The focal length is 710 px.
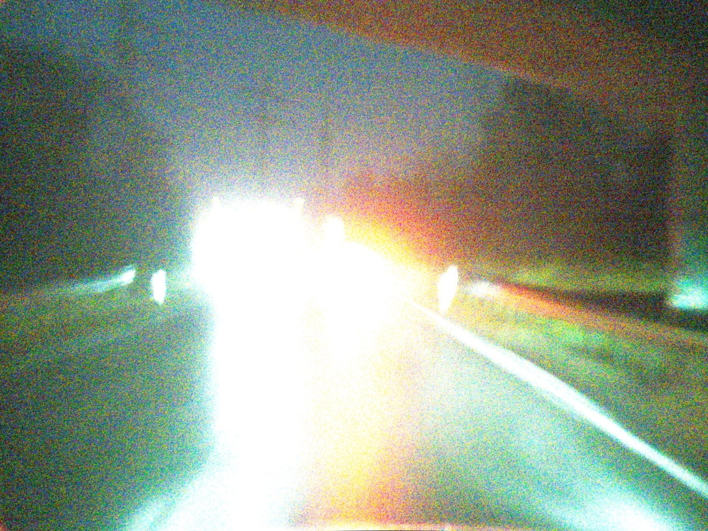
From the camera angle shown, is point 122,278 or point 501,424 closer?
point 501,424

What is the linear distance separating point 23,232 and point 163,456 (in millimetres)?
18601

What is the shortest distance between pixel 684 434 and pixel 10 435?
6149 millimetres

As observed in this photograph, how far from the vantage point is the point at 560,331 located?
53.6ft

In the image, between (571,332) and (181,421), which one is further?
(571,332)

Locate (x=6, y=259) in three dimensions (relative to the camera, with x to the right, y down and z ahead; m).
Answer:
(-9.60, -0.17, 20.26)

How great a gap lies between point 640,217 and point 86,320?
18065 millimetres

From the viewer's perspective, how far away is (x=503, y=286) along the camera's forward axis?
28.4 meters

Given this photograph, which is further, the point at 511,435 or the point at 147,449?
the point at 511,435

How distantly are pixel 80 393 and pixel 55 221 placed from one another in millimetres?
19412

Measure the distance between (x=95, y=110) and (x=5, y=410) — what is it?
2334 centimetres

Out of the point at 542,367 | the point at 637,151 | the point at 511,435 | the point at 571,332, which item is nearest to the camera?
the point at 511,435

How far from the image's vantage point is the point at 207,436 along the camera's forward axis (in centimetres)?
643

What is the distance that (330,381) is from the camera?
902cm

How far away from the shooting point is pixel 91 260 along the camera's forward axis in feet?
108

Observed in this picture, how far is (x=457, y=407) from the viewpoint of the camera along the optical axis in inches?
295

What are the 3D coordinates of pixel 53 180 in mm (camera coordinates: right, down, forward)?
(-10808, -2919, 26280)

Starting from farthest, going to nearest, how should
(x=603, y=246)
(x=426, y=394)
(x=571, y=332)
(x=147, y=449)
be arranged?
(x=603, y=246)
(x=571, y=332)
(x=426, y=394)
(x=147, y=449)

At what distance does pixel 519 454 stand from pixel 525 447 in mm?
73

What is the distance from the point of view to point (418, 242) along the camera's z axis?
181 feet

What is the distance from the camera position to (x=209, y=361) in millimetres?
10887

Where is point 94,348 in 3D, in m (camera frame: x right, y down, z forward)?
(-4.56, 1.38, 12.80)

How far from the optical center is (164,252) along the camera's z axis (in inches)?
1856
